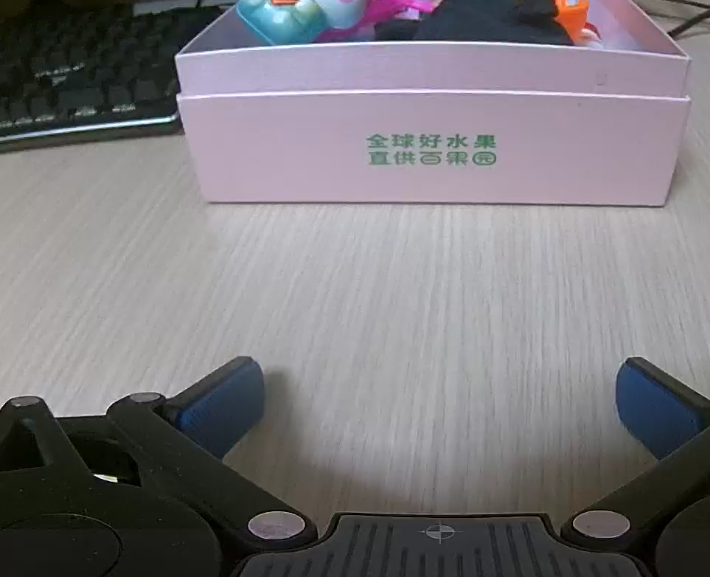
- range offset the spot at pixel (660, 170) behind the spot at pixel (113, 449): 99mm.
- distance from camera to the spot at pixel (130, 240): 221mm.
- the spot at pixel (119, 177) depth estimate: 259mm.
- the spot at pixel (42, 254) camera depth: 220mm.
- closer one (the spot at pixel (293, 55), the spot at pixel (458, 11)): The spot at pixel (293, 55).
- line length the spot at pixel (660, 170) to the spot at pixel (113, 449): 204mm.
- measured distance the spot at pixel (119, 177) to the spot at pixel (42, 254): 60mm.
